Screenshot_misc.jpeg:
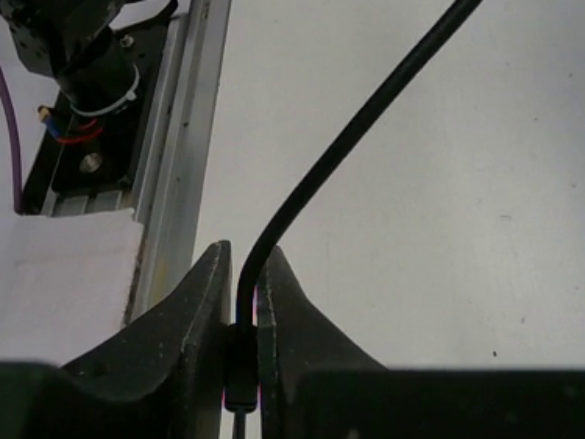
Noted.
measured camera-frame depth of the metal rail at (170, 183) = 46.5 centimetres
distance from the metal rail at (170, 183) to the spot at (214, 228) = 6.8 centimetres
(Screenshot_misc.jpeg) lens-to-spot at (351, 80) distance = 47.3 centimetres
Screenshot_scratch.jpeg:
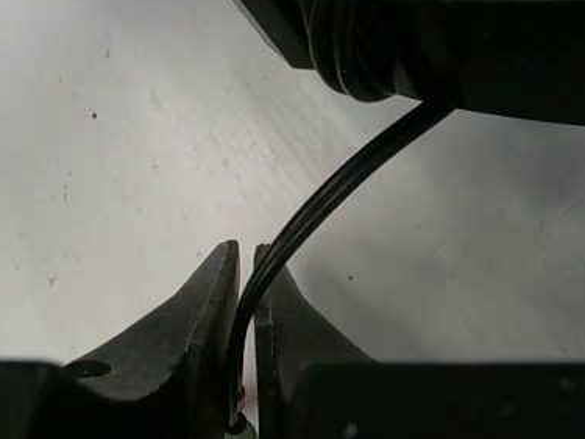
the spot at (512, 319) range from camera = 14.0 centimetres
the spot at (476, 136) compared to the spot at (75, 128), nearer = The spot at (476, 136)
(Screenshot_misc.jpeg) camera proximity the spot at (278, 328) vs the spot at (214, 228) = The spot at (278, 328)
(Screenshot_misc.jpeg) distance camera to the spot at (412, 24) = 49.3 centimetres
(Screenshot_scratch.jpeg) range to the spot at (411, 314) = 15.2 centimetres
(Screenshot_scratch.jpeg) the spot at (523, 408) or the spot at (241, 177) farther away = The spot at (241, 177)
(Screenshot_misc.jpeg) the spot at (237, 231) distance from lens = 41.4 centimetres
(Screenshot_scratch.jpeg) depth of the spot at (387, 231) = 15.9 centimetres
